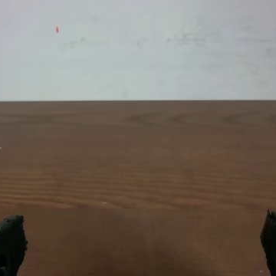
What depth would a depth sensor at the camera report for the white wall seen at <137, 46>?
A) 0.550 m
B) 1.601 m
C) 0.322 m
D) 0.938 m
A

What depth would a depth sensor at the camera report for point <199, 136>?
A) 0.212 m
B) 0.467 m
B

What depth would a depth sensor at the camera report for point <268, 32>?
A) 0.524 m
B) 0.333 m
A

What depth would a depth sensor at the camera report for point <125, 153>?
A) 0.428 m
B) 0.792 m
A

What depth would a depth sensor at the camera report for point <139, 95>?
A) 0.612 m
B) 0.062 m
C) 0.285 m
D) 0.132 m
A

What depth would a depth sensor at the camera report for point <241, 234>?
A) 0.283 m
B) 0.463 m
A

the depth at point <234, 218>?
A) 0.127 m
B) 0.082 m
C) 0.196 m
D) 0.303 m
D

From the viewpoint of this shot, is point <238, 98> under 0.3 m away?
A) Yes
B) No
B

